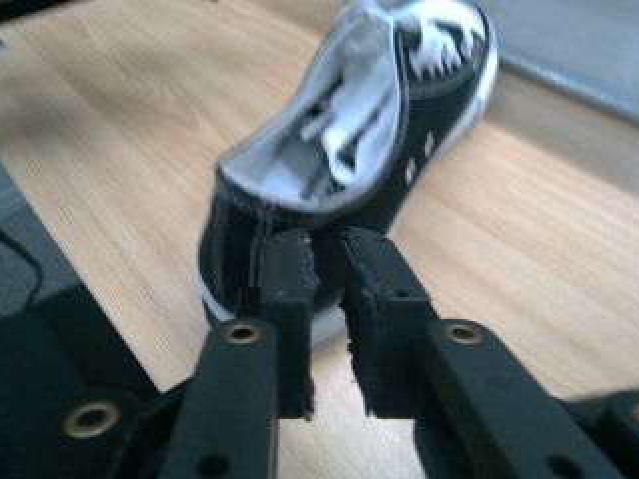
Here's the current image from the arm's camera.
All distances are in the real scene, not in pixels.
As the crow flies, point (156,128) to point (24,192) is 8 cm.
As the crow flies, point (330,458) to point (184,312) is 8 cm.
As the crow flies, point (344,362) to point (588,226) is 14 cm.
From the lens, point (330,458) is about 15 cm away.
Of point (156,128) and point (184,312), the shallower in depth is point (184,312).
